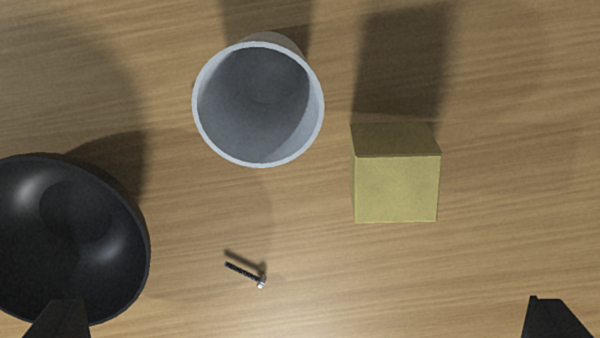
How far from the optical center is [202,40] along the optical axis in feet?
1.335

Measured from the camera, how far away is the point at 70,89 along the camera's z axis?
424 millimetres

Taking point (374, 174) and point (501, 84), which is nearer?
point (374, 174)

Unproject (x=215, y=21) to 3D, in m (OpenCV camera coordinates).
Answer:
(-0.060, -0.105, 0.401)

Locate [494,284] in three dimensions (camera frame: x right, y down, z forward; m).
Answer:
(0.170, 0.101, 0.494)

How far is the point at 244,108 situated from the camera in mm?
404

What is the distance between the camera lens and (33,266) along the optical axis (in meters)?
0.469

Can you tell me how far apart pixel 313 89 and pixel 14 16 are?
0.225 metres

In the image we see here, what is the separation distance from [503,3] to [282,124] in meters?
0.175

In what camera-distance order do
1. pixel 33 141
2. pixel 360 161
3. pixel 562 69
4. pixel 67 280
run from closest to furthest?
pixel 360 161
pixel 562 69
pixel 33 141
pixel 67 280

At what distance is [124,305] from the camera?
440mm

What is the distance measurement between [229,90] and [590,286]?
1.164ft

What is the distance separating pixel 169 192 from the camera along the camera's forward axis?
460 mm

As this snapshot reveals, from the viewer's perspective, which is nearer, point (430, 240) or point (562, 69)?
point (562, 69)

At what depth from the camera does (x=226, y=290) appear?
0.501 m

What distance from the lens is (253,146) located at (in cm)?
36.9

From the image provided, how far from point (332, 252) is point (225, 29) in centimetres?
20.4
